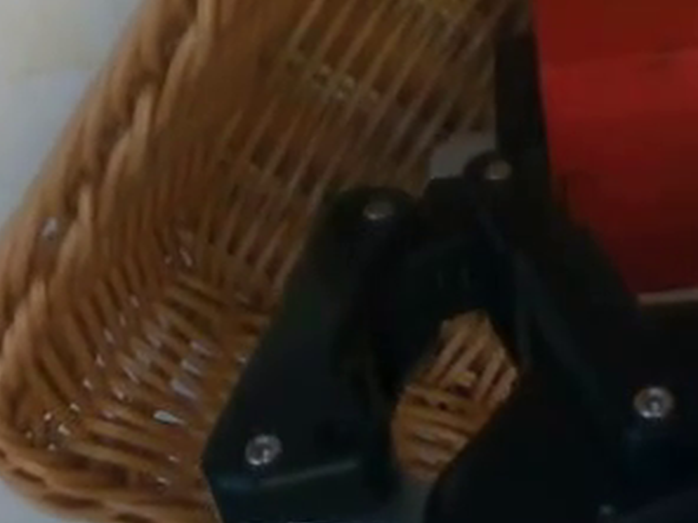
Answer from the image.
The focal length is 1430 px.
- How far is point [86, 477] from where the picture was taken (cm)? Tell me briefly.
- From where the picture was taken, point [86, 477] is about 29.4 cm away.
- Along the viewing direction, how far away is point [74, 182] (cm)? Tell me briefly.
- Point [74, 182] lies at roughly 25.5 cm from the camera.
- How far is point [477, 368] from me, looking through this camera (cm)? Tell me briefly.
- Point [477, 368] lies at roughly 33.5 cm from the camera.
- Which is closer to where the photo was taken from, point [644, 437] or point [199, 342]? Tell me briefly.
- Point [644, 437] and point [199, 342] differ in depth, and the closer of them is point [644, 437].
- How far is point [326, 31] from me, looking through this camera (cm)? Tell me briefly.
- The estimated depth of point [326, 31] from the camera is 28.8 cm.
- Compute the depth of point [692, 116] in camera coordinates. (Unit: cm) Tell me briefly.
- The distance between the lens and point [692, 116] is 19.0 cm.
